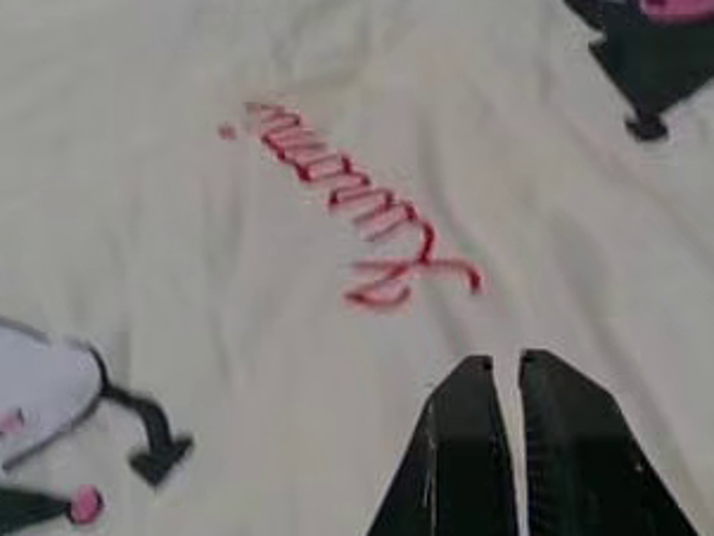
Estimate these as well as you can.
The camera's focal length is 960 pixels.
Query: What's the distance to the surface at [364, 354] from the camera position?
1. 144 centimeters
2. 67 centimeters
3. 31 centimeters
Result: 3. 31 centimeters
Query: How far from the surface at [551, 126] is the surface at [219, 148]?
1. 28 centimeters
2. 14 centimeters
Result: 2. 14 centimeters
Query: Compute the depth of the surface at [302, 181] in camera coordinates.
1. 21 centimeters
2. 38 centimeters
Result: 2. 38 centimeters
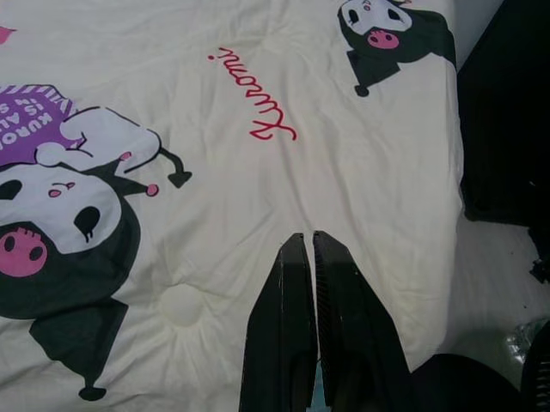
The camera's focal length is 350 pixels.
Query: What's the distance to the surface at [147, 399] from the camera position?
1. 13 centimeters
2. 28 centimeters
Result: 2. 28 centimeters
Query: How far from the surface at [308, 146] is the surface at [386, 186]?
1. 4 centimeters
2. 1 centimeter
3. 2 centimeters
4. 8 centimeters
Result: 4. 8 centimeters
Query: Compute the depth of the surface at [183, 284] in camera coordinates.
1. 28 centimeters
2. 45 centimeters
Result: 1. 28 centimeters
